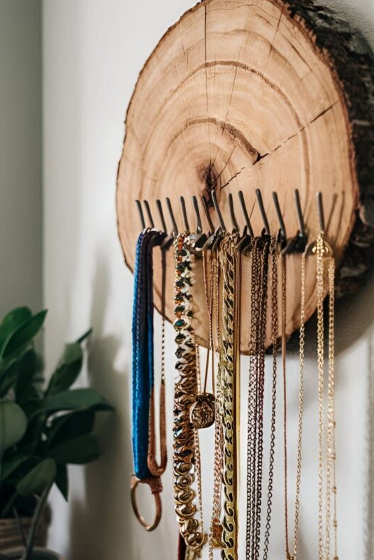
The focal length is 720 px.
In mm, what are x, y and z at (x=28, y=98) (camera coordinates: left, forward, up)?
(379, 1748, 435)

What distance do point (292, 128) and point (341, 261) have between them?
163 mm

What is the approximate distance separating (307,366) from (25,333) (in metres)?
0.70

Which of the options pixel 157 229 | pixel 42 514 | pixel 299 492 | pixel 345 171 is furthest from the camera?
pixel 42 514

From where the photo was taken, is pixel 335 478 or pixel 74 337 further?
pixel 74 337

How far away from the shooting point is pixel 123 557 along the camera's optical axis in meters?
1.30

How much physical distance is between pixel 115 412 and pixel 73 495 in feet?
0.96

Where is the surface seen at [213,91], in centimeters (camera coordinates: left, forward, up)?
(-3, 91, 23)

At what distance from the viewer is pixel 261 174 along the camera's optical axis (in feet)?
2.67

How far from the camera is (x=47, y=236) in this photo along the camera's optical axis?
173 cm

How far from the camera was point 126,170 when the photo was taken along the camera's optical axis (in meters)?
1.16

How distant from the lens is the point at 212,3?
0.90 meters

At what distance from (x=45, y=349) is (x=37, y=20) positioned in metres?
0.79

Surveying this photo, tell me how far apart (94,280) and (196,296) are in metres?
0.53

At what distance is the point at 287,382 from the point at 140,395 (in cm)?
22

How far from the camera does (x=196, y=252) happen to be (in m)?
0.89

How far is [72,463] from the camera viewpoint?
1.34 meters

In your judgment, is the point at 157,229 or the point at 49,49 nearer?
the point at 157,229

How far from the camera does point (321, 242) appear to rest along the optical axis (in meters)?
0.70

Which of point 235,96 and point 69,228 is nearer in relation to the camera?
point 235,96

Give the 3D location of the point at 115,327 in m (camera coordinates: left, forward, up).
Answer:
(0.13, 1.35, -0.09)

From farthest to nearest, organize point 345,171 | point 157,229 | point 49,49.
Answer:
point 49,49 > point 157,229 > point 345,171

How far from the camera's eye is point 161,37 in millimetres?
1103
